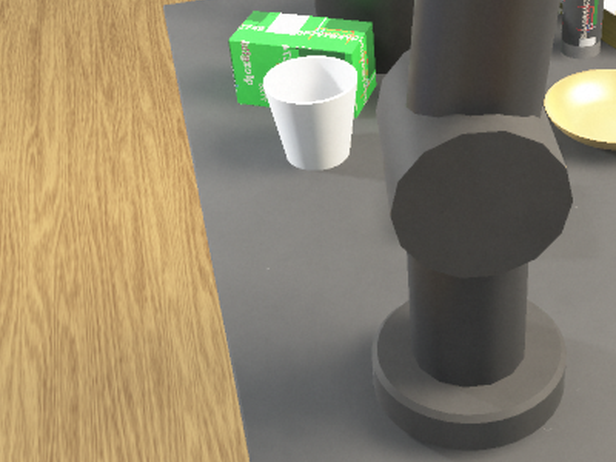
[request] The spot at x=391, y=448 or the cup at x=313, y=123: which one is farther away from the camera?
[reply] The cup at x=313, y=123
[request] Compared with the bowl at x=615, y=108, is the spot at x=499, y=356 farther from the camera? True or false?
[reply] False
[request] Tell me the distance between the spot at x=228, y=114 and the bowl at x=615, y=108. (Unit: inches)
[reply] 15.3 in
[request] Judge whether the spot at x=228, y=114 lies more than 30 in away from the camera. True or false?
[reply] True
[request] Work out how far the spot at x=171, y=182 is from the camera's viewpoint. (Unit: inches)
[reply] 102.1 in
